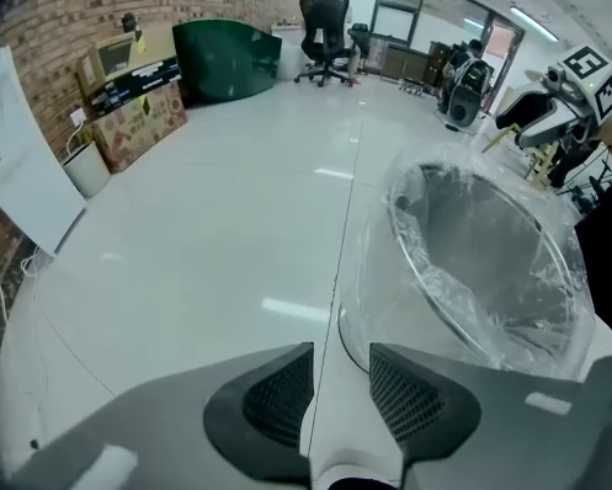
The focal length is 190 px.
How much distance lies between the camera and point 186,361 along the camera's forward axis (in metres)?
0.324

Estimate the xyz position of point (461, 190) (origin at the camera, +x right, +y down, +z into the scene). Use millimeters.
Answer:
(207, -79, 196)

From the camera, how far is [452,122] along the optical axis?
57.58 inches

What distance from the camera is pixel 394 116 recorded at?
4.087 feet

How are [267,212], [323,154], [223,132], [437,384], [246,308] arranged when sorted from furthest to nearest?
[223,132]
[323,154]
[267,212]
[246,308]
[437,384]

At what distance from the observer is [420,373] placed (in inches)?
2.06

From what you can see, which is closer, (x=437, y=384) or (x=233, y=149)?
(x=437, y=384)

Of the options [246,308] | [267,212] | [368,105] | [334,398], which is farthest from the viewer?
[368,105]

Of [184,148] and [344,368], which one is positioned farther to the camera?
[184,148]

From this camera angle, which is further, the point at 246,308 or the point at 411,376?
the point at 246,308

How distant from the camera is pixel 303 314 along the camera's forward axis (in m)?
0.381

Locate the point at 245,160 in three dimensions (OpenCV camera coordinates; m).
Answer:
(-0.256, -0.349, 0.744)

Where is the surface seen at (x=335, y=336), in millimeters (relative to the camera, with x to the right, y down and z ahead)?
(56, 188, 350)

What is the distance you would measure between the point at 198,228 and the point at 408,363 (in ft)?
1.971

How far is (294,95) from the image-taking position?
1.468 metres

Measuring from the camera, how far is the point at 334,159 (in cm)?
74.8

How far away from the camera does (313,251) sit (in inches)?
18.68

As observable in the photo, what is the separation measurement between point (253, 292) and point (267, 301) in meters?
0.041

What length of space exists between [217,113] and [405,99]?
2201mm

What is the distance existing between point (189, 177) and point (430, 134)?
1504 mm

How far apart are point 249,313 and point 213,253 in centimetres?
19.7

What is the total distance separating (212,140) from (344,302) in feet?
3.330

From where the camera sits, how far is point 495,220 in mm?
185
